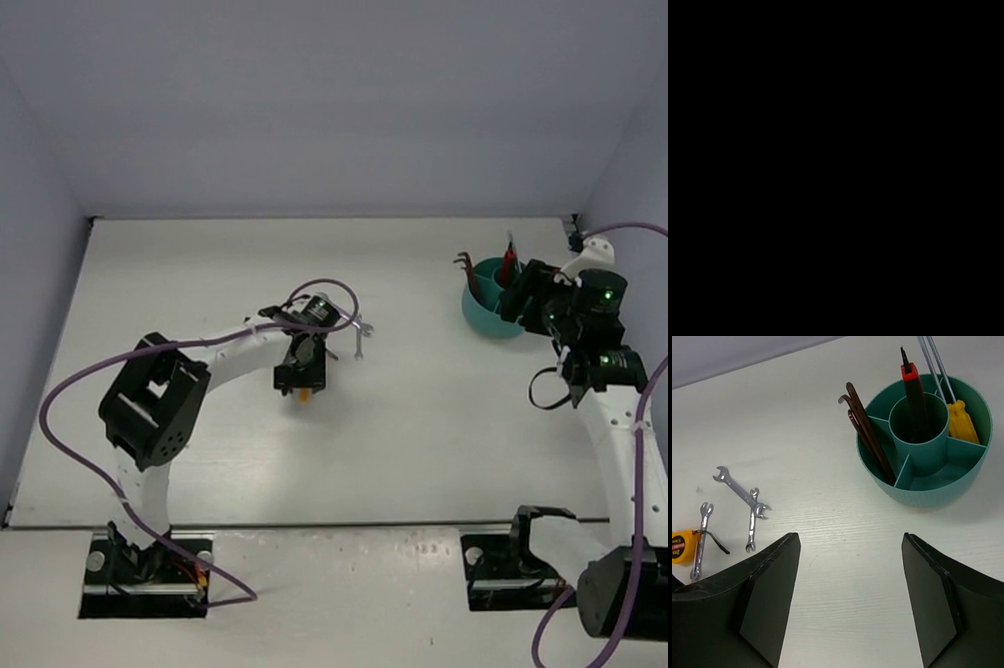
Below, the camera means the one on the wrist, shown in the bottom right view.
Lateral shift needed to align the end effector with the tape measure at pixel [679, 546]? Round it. left by 29 centimetres
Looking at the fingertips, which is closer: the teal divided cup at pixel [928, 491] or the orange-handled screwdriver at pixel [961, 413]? the teal divided cup
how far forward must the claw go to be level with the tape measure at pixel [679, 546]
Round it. 16 centimetres
